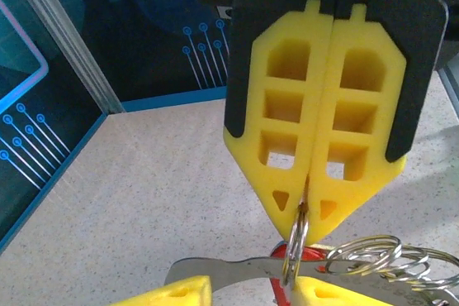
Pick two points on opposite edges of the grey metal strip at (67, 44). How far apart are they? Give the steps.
Actual size: about 5.0 cm
Edge pixels: (60, 49), (80, 36)
Size in pixels = sqrt((80 - 60)^2 + (49 - 36)^2) = 24 px
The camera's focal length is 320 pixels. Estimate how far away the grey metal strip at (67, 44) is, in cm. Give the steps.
Depth = focal length * actual size / size in pixels = 320 * 5.0 / 24 = 66.7 cm
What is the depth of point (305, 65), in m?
0.089
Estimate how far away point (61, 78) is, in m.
0.698
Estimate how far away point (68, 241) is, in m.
0.498
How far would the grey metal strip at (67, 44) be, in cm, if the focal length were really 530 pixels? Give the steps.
Depth = focal length * actual size / size in pixels = 530 * 5.0 / 24 = 110.4 cm
